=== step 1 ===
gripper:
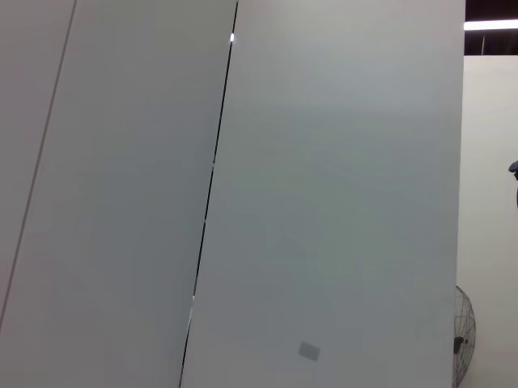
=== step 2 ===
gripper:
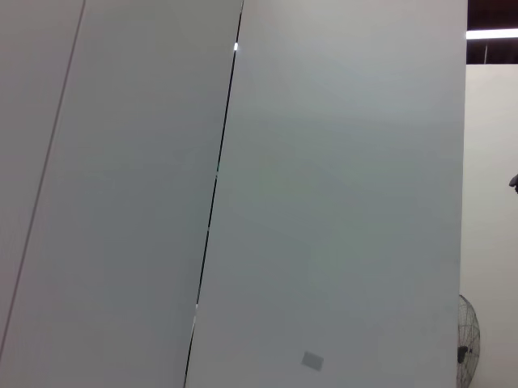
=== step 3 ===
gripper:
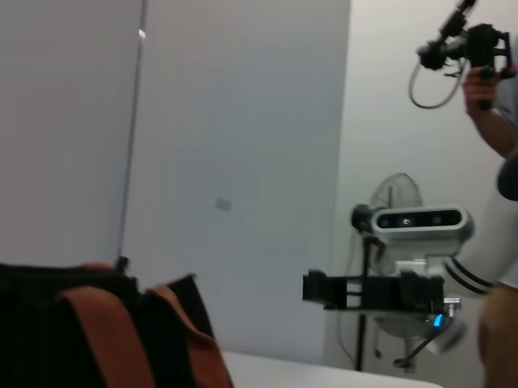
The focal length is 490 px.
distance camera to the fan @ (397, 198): 268.4 cm
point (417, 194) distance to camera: 266.0 cm
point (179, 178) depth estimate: 93.1 cm
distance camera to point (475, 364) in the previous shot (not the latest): 238.6 cm
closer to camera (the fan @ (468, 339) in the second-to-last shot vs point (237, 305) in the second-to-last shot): Point (237, 305) in the second-to-last shot
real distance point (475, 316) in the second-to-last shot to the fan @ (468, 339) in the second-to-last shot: 12.0 cm
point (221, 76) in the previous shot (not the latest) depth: 85.5 cm
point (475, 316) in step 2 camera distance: 244.5 cm
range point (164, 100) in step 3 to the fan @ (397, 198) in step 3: 199.1 cm
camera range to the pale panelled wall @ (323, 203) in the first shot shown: 79.0 cm
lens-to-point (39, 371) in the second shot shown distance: 47.3 cm
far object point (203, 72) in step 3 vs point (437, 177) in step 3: Point (437, 177) in step 3
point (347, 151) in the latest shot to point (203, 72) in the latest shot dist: 196.1 cm
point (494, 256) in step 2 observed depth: 249.9 cm
